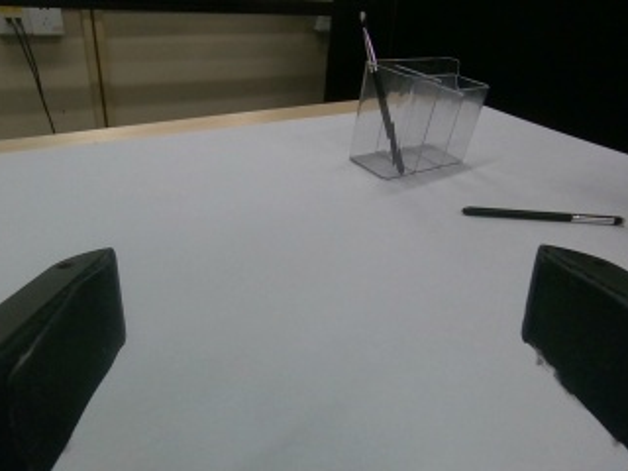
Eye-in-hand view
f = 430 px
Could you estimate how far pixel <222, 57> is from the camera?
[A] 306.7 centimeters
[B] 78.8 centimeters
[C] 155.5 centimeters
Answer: C
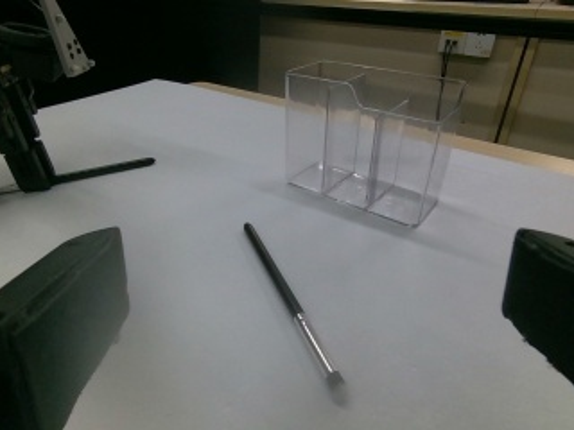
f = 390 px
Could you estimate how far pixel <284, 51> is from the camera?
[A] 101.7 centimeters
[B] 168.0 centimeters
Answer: B
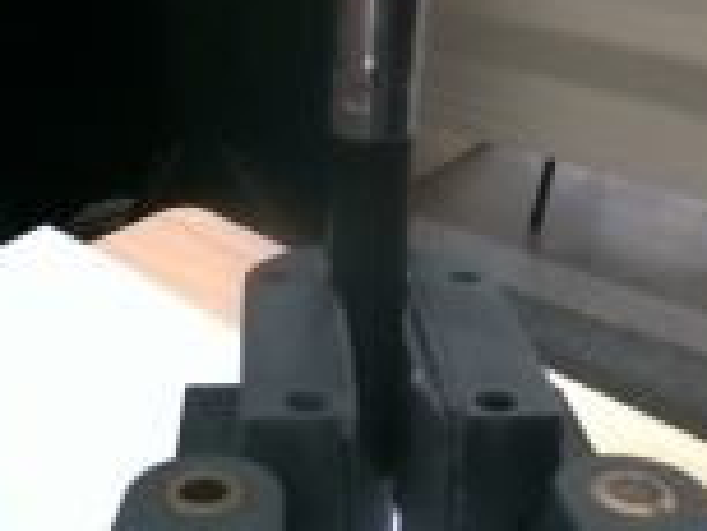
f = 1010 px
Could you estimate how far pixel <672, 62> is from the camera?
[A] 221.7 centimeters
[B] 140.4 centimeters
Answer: B
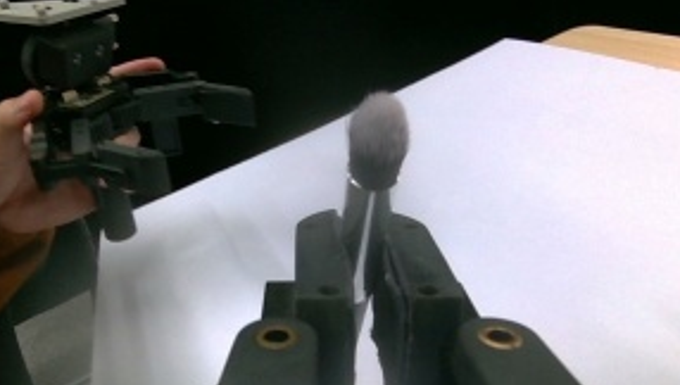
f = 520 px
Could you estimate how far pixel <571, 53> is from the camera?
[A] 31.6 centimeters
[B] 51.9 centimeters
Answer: B
